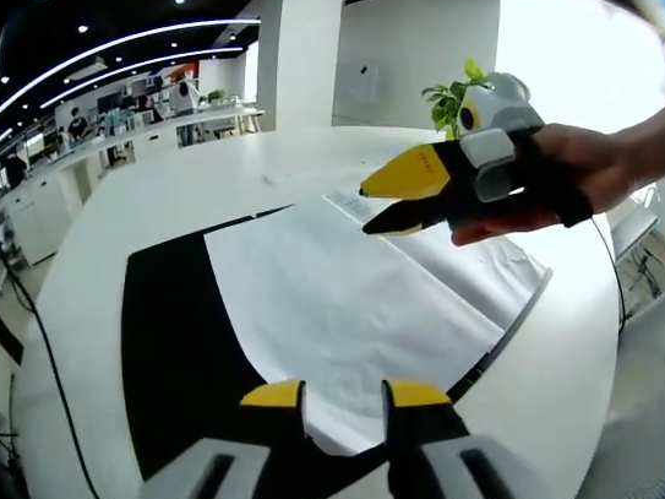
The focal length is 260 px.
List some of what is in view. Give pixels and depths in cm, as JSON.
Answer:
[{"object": "page", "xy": [341, 300], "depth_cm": 22.0}]

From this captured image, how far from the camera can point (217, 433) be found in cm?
6.2

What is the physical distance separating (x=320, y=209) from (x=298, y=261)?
0.11 m

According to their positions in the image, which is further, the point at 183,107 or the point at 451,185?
the point at 183,107

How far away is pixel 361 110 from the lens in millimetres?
3167

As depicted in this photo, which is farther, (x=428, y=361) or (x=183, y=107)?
(x=183, y=107)

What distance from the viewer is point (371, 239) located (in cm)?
29.1

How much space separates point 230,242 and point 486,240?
32.7 cm

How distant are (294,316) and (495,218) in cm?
17.0

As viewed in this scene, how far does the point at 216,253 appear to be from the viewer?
274mm

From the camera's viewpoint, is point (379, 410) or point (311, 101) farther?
point (311, 101)

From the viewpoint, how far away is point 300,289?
0.23 metres

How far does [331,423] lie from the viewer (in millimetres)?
133

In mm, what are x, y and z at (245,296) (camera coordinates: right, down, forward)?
(-79, 41, 223)

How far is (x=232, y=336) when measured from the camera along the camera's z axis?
18.6cm

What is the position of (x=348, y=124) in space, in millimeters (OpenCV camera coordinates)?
(215, -1818, 3446)

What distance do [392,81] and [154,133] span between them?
8.677ft

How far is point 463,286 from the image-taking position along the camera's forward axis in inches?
9.08
